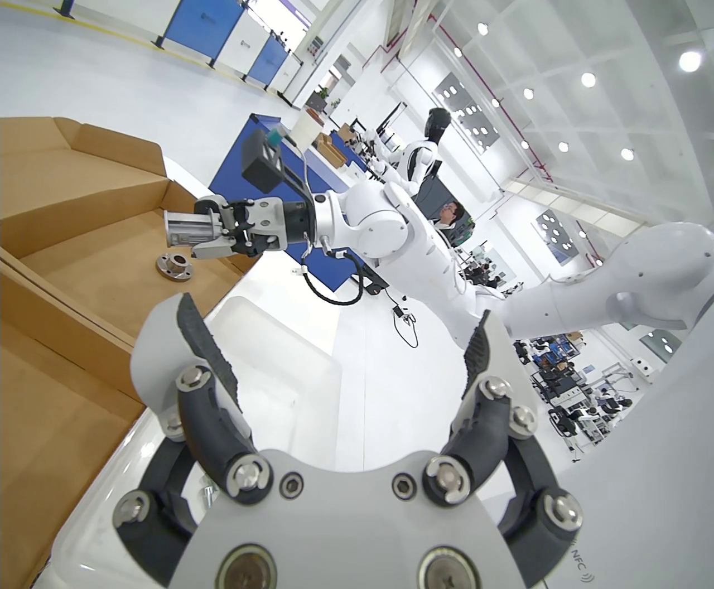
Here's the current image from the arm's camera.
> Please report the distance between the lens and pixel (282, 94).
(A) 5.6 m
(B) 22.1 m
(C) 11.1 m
(A) 5.6 m
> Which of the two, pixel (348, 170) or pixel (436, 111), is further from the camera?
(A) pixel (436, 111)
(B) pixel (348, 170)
(B) pixel (348, 170)
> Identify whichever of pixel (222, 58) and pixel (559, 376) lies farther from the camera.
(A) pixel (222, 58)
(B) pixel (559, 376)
(B) pixel (559, 376)
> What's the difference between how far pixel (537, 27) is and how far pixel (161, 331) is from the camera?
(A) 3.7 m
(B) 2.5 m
(A) 3.7 m
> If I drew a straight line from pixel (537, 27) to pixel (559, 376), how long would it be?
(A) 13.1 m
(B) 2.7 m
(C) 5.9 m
(C) 5.9 m
